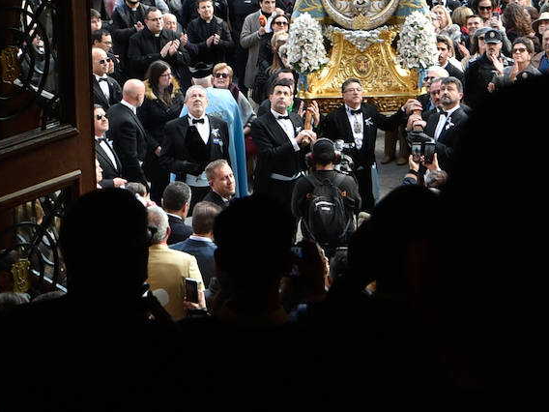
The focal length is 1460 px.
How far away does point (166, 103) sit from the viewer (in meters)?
11.2

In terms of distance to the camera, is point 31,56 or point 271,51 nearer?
point 31,56

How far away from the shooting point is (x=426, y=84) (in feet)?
39.9

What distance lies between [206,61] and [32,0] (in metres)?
8.46

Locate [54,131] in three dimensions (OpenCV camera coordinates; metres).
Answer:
(-0.86, -0.29, 5.74)

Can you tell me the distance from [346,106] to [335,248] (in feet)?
7.65

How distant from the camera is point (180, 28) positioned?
14.4m

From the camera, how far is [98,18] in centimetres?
1432

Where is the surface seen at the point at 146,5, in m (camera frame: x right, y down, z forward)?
(-1.22, -1.92, 13.99)

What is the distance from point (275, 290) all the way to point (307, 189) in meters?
6.04

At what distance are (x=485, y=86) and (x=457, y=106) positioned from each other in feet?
5.57

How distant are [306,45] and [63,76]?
6.44 metres

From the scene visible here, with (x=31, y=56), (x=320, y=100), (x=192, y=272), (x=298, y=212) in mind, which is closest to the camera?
(x=31, y=56)

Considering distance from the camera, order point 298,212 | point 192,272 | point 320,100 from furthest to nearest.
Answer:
1. point 320,100
2. point 298,212
3. point 192,272

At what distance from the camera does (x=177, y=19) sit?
49.0 feet

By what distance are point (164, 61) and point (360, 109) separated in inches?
108

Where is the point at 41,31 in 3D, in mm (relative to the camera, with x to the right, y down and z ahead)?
(-907, -679, 5700)

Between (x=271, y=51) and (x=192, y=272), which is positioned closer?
(x=192, y=272)

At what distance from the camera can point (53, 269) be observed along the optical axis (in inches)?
235

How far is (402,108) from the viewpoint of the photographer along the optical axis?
12.2 meters

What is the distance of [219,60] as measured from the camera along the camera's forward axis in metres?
14.2

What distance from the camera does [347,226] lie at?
29.5 ft
